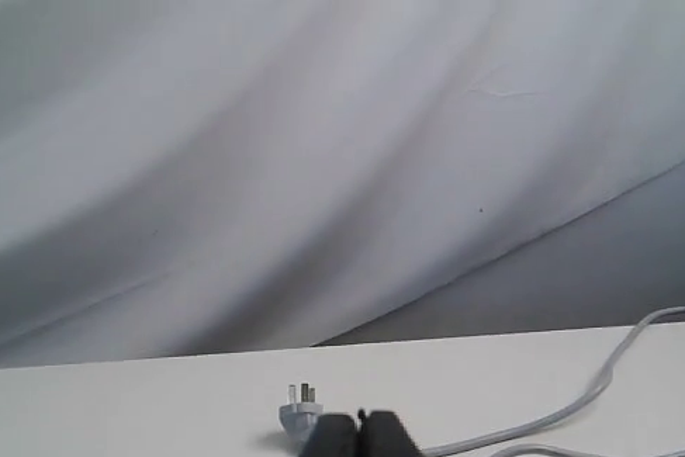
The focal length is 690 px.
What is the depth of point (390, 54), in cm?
84.2
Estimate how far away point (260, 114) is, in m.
0.850
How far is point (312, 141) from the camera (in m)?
0.864
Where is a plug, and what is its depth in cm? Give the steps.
Position in the image: (300, 412)
Endpoints: (286, 433), (311, 389)
Apparent size = sqrt((311 - 286)^2 + (433 - 389)^2) = 51 px
Actual size ≈ 4.0 cm
Depth = focal length * actual size / apparent size = 690 * 4.0 / 51 = 54.1 cm
